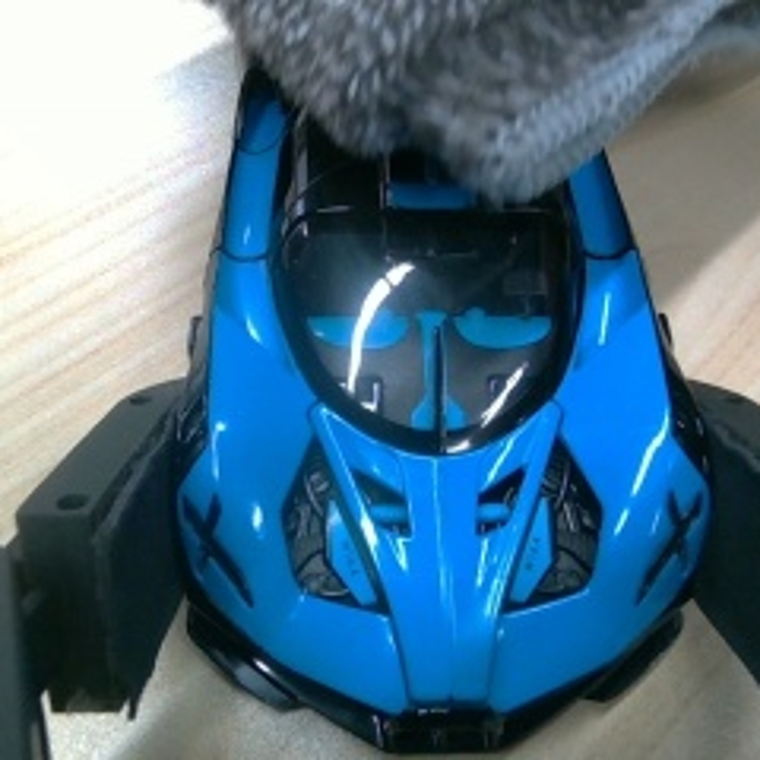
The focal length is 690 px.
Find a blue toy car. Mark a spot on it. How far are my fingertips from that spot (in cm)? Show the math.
Where the fingertips would meet: pixel (420, 426), depth: about 11.4 cm
Blue toy car: pixel (441, 505), depth: about 7.5 cm
Ahead = object depth - fingertip depth = 7.5 - 11.4 = -3.9 cm
Right of the fingertips: about -0.1 cm
Down from the fingertips: about 0.6 cm
Distance = sqrt(ahead^2 + right^2 + down^2) = sqrt((-3.9)^2 + (-0.1)^2 + 0.6^2) = 3.9 cm
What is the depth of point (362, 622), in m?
0.07
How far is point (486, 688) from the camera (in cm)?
7.0
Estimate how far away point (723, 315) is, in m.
0.13
